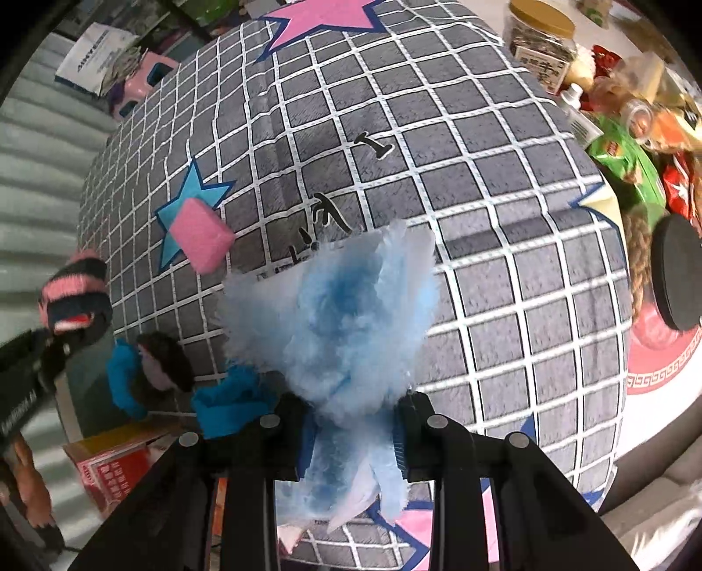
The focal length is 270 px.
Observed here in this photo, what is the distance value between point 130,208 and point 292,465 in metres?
0.398

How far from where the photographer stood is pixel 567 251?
5.62 inches

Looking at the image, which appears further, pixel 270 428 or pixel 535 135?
pixel 535 135

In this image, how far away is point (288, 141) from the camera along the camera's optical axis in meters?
0.199

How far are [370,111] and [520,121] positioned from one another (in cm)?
12.1

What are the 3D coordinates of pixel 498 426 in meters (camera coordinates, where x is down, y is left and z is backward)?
(0.090, -0.103, -0.159)

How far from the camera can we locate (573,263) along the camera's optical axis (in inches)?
5.58

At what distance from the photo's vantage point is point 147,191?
0.254 m

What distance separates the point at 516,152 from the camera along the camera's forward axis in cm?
15.0

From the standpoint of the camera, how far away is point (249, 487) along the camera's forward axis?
50mm

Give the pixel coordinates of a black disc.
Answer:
[676,272]

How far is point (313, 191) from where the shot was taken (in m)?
0.193

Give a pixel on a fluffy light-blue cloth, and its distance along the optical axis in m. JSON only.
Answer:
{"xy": [338, 316], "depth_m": 0.097}

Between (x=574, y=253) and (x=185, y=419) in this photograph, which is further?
(x=185, y=419)

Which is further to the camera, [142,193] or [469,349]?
[142,193]

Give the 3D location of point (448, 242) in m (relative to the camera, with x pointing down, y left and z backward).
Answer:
(-0.038, -0.061, -0.167)

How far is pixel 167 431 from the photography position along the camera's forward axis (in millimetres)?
220

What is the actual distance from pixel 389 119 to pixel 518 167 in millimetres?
105

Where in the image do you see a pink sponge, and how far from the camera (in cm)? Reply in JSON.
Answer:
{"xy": [202, 240], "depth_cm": 20.0}
